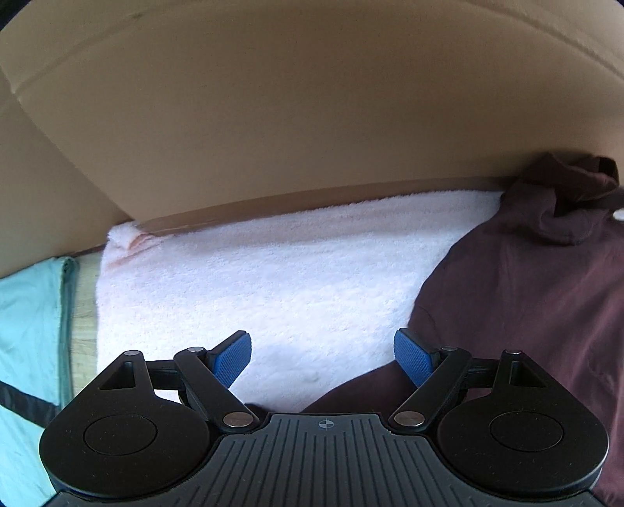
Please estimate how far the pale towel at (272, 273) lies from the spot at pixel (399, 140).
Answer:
around 12.1 cm
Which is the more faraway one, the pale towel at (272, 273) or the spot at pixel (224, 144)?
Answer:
the pale towel at (272, 273)
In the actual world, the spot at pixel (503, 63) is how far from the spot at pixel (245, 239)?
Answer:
around 20.3 cm
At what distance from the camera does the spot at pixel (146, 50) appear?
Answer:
around 8.0 cm
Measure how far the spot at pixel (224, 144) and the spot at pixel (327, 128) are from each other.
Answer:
around 5.8 cm
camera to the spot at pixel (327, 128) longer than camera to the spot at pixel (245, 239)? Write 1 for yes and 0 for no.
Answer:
0
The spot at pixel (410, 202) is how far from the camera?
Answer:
around 21.6 cm
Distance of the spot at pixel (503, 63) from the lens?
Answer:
around 10.5 cm
